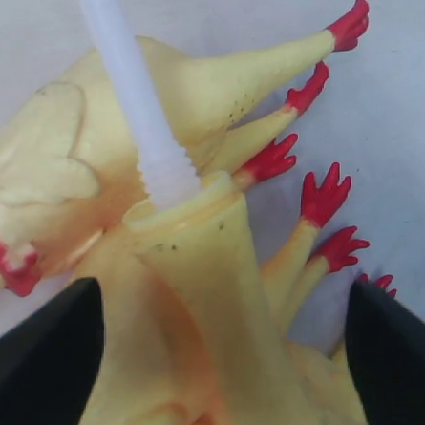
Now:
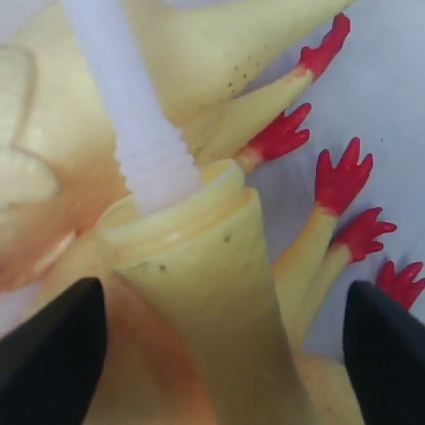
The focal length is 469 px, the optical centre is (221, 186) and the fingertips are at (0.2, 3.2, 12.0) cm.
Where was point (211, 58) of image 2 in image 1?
[215, 95]
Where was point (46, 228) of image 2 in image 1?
[84, 222]
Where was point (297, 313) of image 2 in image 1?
[281, 311]
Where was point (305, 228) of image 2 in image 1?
[290, 239]
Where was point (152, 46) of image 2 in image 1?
[170, 85]
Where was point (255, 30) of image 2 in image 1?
[250, 74]
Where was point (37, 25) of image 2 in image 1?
[84, 67]
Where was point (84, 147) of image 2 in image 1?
[120, 159]
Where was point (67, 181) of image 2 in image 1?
[106, 184]
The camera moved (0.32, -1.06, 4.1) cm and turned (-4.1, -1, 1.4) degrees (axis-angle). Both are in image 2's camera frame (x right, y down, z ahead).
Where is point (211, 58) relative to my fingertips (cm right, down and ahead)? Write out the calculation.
In image 1: (215, 95)
Lens distortion: small
Corrected for the turn = (215, 95) rotated by (4.1, 1, -1.4) degrees = (220, 60)
Parallax in x = 220 - 211 = 9 px, too small to triangulate
Depth ≈ 14.3 cm
Right of the camera = (x - centre x) · depth / focal length = (211 - 221) · 14.3 / 469 = -0.3 cm
Down from the camera = (y - centre y) · depth / focal length = (58 - 186) · 14.3 / 469 = -3.9 cm
Offset = (right, down, depth) - fingertips = (-0.3, -3.9, 14.3) - (0.2, 3.2, 12.0) = (-0.5, -7.1, 2.3) cm
Between the fingers? no
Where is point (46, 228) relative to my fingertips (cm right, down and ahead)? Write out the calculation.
In image 1: (84, 222)
Lens distortion: small
Corrected for the turn = (84, 222) rotated by (4.1, 1, -1.4) degrees = (94, 191)
Parallax in x = 94 - 46 = 48 px
Pixels from centre = 94 - 221 = -127 px
Depth = (focal length · move right - pixels from centre · move ahead) / parallax = (469 · 0.32 - (-127) · 4.1) / 48 = (150.08 - (-520.7)) / 48 = 670.78 / 48 = 14.0 cm
Right of the camera = (x - centre x) · depth / focal length = (46 - 221) · 14.0 / 469 = -5.2 cm
Down from the camera = (y - centre y) · depth / focal length = (228 - 186) · 14.0 / 469 = 1.3 cm
Offset = (right, down, depth) - fingertips = (-5.2, 1.3, 14.0) - (0.2, 3.2, 12.0) = (-5.4, -1.9, 2.0) cm
Between the fingers? no
